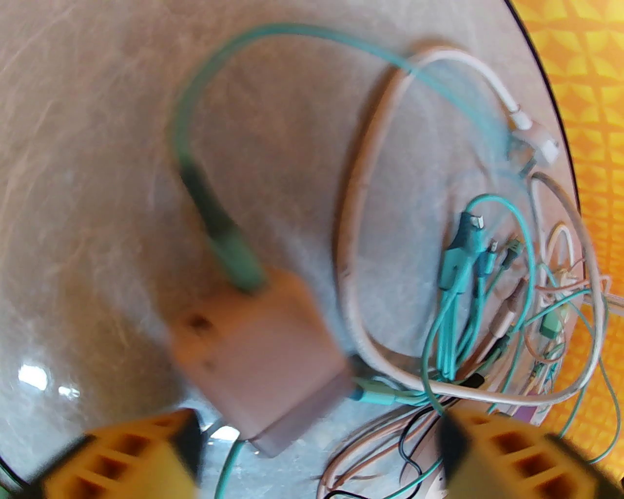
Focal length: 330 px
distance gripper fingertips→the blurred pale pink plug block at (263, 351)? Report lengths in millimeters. 27 millimeters
